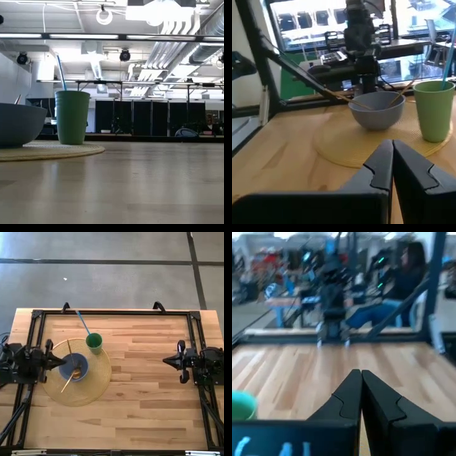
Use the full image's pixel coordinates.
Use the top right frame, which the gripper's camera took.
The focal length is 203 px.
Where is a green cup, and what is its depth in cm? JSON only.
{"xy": [433, 111], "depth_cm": 40.8}
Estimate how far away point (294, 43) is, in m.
3.367
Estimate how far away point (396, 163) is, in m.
0.088
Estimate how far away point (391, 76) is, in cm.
353.7
